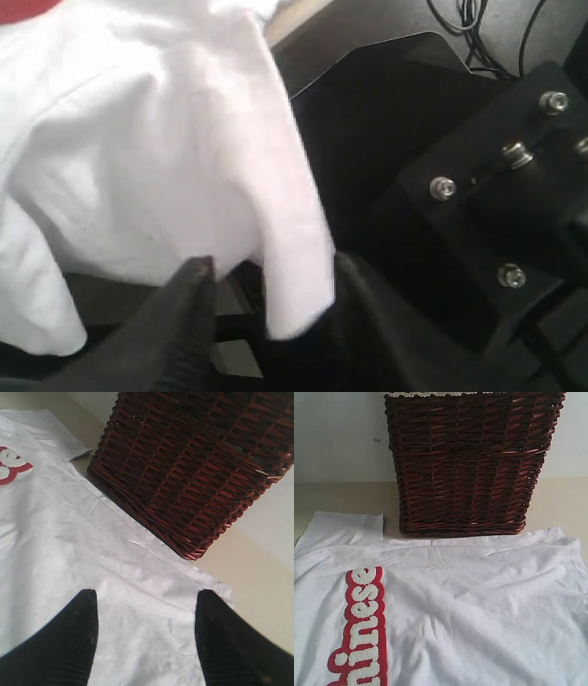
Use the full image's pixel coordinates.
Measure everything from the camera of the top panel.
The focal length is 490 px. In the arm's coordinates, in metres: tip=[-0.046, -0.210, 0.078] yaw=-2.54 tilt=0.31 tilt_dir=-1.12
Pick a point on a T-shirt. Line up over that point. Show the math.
T-shirt: pixel (132, 124)
Where the gripper would land: (268, 251)
Gap right in the picture ≈ -0.052 m
Gap up in the picture ≈ 0.042 m
Picture right, in the arm's axes = (cos(yaw), sin(yaw)) = (cos(-2.54), sin(-2.54)) = (-0.824, -0.566)
Picture up, in the arm's axes = (-sin(yaw), cos(yaw)) = (0.566, -0.824)
Move = gap right × picture right + gap up × picture up = -0.052 × (-0.824, -0.566) + 0.042 × (0.566, -0.824) = (0.067, -0.005) m
Target = tip + move = (-0.046, -0.210) + (0.067, -0.005) = (0.021, -0.215) m
Distance to move = √(0.067² + (-0.005)²) = 0.067 m
Lined up before moving (within 0.02 m)? 0.067 ≥ 0.02, so no
